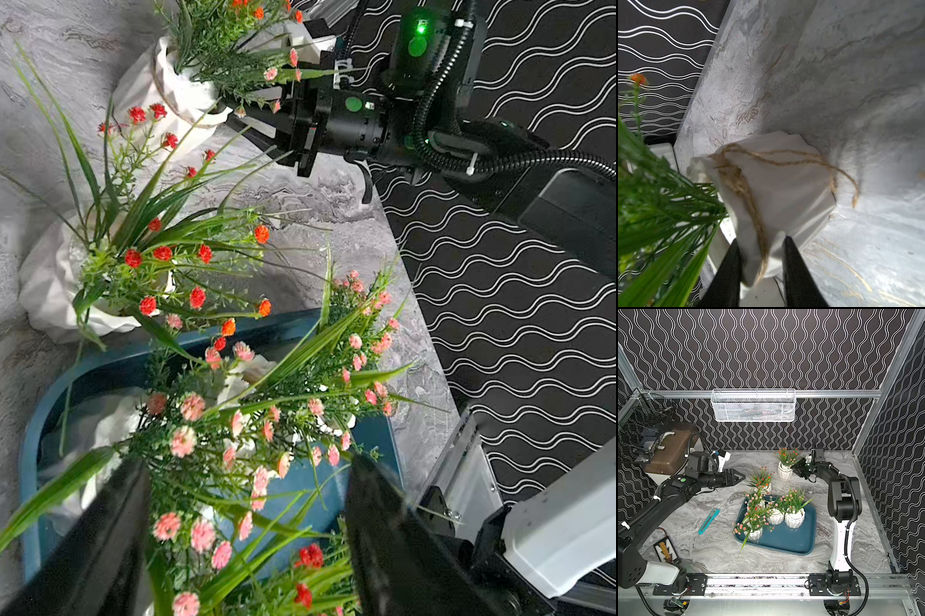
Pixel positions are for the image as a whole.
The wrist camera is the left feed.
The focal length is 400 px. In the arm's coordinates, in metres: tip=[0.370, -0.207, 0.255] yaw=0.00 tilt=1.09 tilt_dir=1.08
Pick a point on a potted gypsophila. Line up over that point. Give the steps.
Potted gypsophila: at (51, 294)
Where the gripper would land: (71, 471)
Error right in the image ≈ -0.006 m
Error up in the image ≈ 0.091 m
Image right, in the arm's axes = (cos(yaw), sin(yaw)) = (cos(0.00), sin(0.00)) = (1.000, 0.000)
Image up, in the arm's axes = (-sin(yaw), cos(yaw)) = (0.000, 1.000)
Move = error right × image right + error up × image up = -0.006 × (1.000, 0.000) + 0.091 × (0.000, 1.000) = (-0.006, 0.091) m
New position = tip + move = (0.370, -0.207) + (-0.006, 0.091) = (0.364, -0.116) m
Distance to move = √((-0.006)² + 0.091²) = 0.091 m
Lined up already (within 0.02 m)? 0.091 ≥ 0.02, so no
